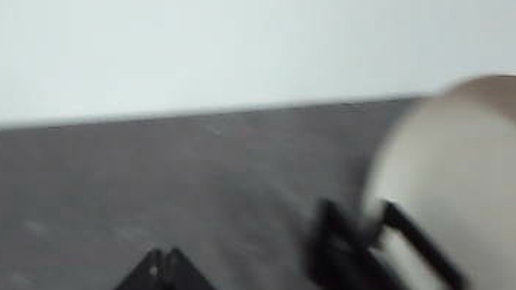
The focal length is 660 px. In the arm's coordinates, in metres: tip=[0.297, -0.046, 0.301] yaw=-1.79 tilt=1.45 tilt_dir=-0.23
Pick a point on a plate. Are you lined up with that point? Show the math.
Plate: at (494, 165)
Spot straight below the gripper: below the image
Gap right in the image ≈ 0.263 m
Gap up in the image ≈ 0.332 m
Image right, in the arm's axes = (cos(yaw), sin(yaw)) = (cos(-1.79), sin(-1.79)) = (-0.217, -0.976)
Image up, in the arm's axes = (-sin(yaw), cos(yaw)) = (0.976, -0.217)
Move = gap right · image right + gap up · image up = 0.263 · (-0.217, -0.976) + 0.332 · (0.976, -0.217) = (0.267, -0.329) m
New position = tip + move = (0.297, -0.046) + (0.267, -0.329) = (0.564, -0.375) m
Length of the move = √(0.267² + (-0.329)²) = 0.424 m
Lined up (within 0.02 m)? 0.424 ≥ 0.02, so no
